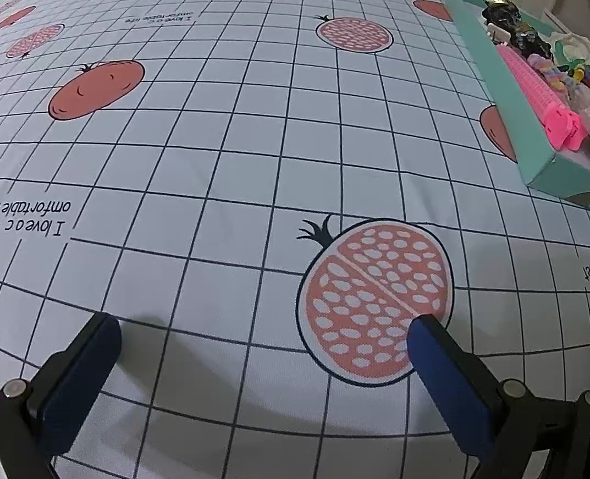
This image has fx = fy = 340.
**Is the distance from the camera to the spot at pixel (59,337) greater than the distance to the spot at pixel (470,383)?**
yes

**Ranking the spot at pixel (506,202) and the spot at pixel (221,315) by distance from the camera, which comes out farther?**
the spot at pixel (506,202)

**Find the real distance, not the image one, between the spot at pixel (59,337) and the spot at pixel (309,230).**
0.111 m

